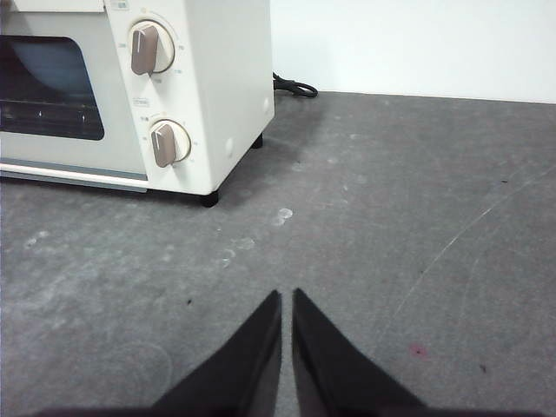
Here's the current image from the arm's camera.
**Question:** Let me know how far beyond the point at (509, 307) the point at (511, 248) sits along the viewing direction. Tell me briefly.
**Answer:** 5.4 centimetres, approximately.

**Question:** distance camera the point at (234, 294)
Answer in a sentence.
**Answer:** I'd say 28.7 centimetres.

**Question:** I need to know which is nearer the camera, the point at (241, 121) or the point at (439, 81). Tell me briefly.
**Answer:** The point at (241, 121).

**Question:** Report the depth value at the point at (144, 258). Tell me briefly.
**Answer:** Depth: 32.1 centimetres.

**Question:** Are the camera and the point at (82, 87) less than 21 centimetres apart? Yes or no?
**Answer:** No.

